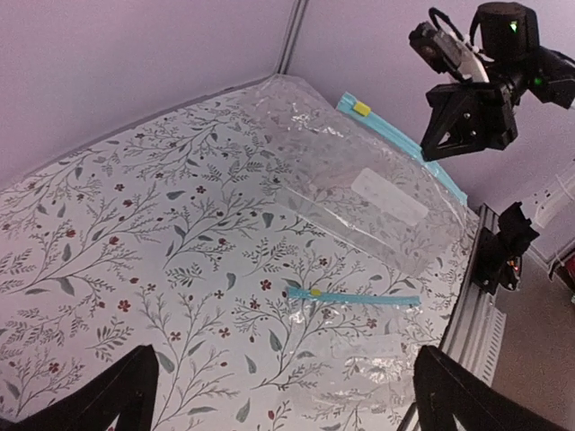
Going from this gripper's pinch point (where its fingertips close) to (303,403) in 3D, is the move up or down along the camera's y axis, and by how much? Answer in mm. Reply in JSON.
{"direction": "down", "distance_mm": 184}

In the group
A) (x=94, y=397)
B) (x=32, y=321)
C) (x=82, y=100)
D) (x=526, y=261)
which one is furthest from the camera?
(x=526, y=261)

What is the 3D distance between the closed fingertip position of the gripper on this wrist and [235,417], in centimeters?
28.1

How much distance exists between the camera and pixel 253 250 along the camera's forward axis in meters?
0.46

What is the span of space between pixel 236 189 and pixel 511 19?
0.48m

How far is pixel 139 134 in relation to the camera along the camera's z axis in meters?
0.56

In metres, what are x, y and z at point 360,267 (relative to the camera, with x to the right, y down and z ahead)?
(0.126, 0.092, 0.488)

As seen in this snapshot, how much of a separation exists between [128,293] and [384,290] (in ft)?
1.26

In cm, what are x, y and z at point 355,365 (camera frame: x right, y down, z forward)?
(9.7, 20.9, 37.5)

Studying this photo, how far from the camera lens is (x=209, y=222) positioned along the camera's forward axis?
470 millimetres

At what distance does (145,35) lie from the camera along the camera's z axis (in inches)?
18.82

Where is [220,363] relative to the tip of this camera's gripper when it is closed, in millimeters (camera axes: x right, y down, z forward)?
(-78, 133, 243)

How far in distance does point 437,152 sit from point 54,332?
19.44 inches

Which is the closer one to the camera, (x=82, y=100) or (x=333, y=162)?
(x=82, y=100)

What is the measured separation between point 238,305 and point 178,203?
19.7 cm

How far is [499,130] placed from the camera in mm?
255

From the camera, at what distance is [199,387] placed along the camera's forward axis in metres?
0.31

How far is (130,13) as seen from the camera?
1.379 feet

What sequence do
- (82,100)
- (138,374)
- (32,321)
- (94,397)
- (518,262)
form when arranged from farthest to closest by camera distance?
(518,262) > (82,100) > (32,321) > (138,374) > (94,397)

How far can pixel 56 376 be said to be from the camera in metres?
0.26

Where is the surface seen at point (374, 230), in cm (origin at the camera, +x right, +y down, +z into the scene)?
(16.7, 3.5, 55.3)

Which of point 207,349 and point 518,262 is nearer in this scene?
point 207,349

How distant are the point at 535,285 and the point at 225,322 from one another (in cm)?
74.2

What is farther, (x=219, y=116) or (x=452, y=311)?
(x=219, y=116)

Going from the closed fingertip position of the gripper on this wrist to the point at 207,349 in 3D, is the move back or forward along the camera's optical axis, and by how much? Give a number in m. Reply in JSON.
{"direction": "forward", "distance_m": 0.250}

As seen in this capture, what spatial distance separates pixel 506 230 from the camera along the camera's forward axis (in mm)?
508

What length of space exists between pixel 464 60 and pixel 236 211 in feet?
1.29
